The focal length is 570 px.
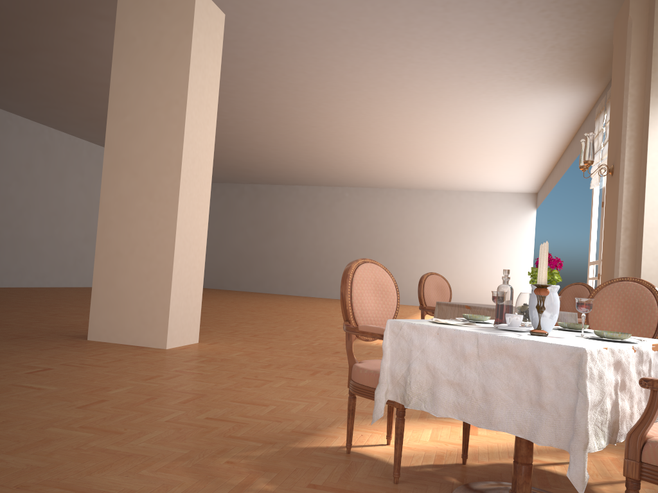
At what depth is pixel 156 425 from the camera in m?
2.92

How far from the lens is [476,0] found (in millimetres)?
6352

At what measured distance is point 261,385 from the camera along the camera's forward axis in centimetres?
412

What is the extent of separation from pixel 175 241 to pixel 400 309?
1160 cm

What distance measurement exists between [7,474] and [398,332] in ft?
5.11

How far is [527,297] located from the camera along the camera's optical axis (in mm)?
2217

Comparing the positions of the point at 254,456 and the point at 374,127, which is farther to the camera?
the point at 374,127

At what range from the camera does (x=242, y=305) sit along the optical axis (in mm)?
12792

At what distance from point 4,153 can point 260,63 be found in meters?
7.59

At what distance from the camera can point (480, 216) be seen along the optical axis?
19.1 m

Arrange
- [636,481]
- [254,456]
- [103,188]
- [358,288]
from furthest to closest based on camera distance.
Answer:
[103,188], [358,288], [254,456], [636,481]

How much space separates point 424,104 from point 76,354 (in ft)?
24.5

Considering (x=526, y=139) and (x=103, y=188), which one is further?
(x=526, y=139)

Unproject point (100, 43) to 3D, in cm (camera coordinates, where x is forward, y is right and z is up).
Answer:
(844, -338, 311)

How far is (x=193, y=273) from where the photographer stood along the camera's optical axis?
19.5 ft

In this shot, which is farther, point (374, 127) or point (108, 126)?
point (374, 127)

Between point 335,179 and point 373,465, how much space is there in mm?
16639

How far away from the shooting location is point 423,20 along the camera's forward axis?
6.91 meters

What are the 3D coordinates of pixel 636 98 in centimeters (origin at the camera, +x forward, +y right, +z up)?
(480, 259, 131)

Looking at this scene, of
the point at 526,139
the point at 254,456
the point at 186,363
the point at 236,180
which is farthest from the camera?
the point at 236,180

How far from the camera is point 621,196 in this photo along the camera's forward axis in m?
4.80

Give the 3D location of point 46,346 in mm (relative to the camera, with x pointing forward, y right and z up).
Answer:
(5135, -2545, -844)

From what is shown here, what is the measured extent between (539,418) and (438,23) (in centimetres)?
625
